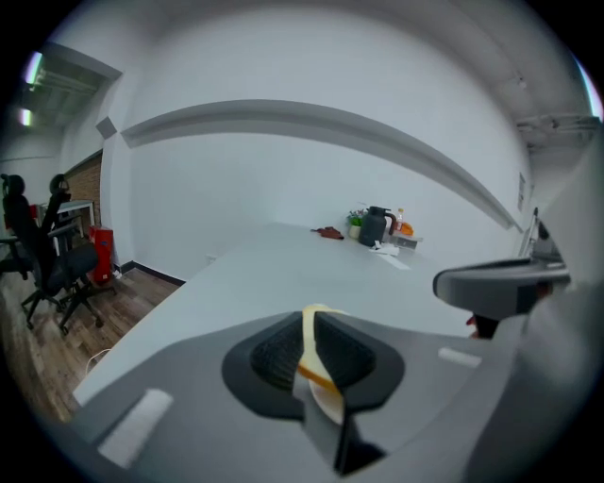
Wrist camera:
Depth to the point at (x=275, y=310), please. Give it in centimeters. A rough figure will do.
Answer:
20cm
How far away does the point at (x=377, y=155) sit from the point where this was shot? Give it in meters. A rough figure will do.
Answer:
0.78m
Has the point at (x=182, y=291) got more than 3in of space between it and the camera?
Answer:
Yes
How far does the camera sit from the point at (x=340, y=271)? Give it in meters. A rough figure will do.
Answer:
0.37m
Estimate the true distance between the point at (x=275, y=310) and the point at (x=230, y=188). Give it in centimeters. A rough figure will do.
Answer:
88cm
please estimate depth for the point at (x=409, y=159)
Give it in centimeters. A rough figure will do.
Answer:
78cm
